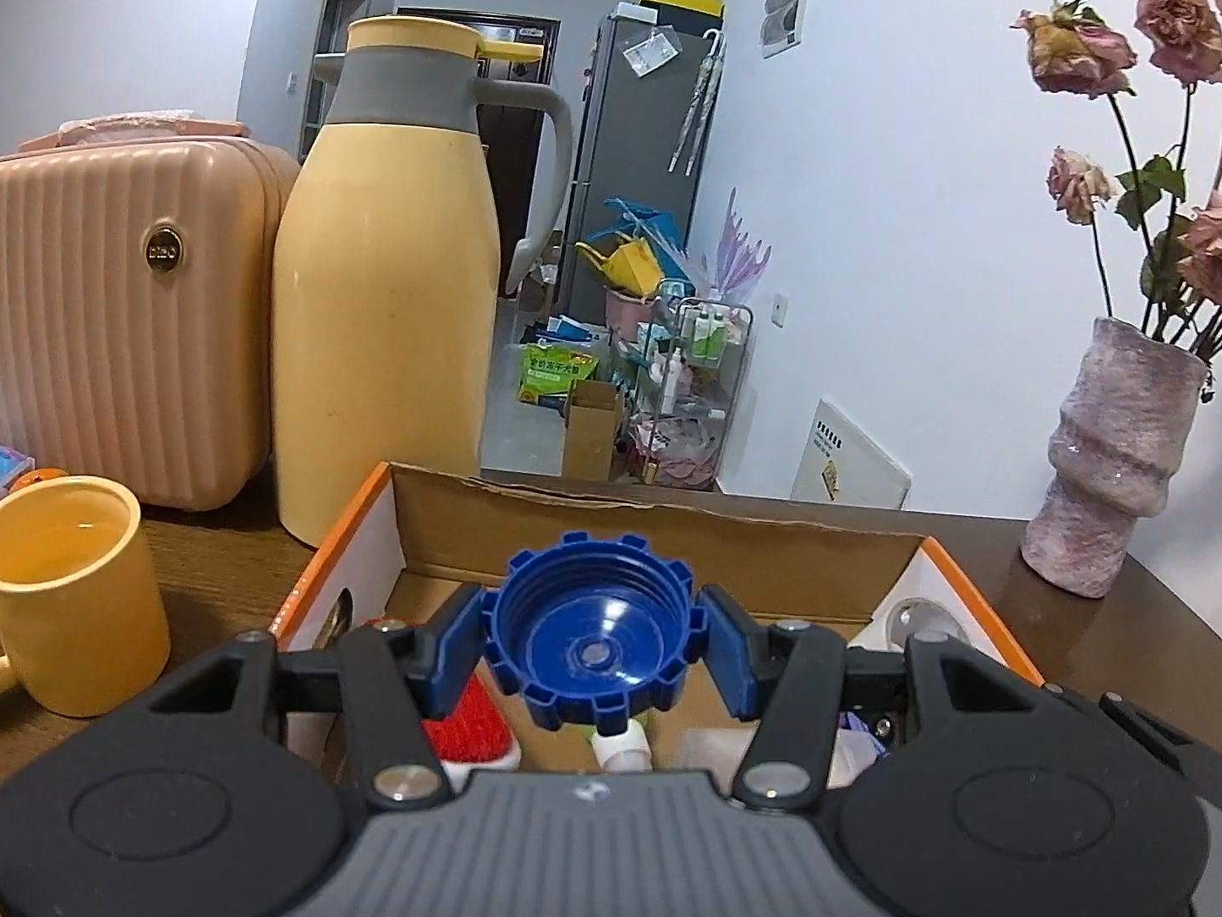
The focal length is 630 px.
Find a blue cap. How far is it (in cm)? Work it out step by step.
Location: (595, 628)
Edge pixels: (492, 672), (691, 596)
Size in pixels = √((691 − 492)² + (672 − 596)²) = 213 px
Physical size ≈ 4.9 cm
Distance = focal length × physical size / size in pixels = 630 × 4.9 / 213 = 14.5 cm
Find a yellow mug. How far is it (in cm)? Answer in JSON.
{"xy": [83, 583], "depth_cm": 18.6}
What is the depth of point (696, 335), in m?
1.826
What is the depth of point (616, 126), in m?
2.582
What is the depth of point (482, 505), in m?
0.339
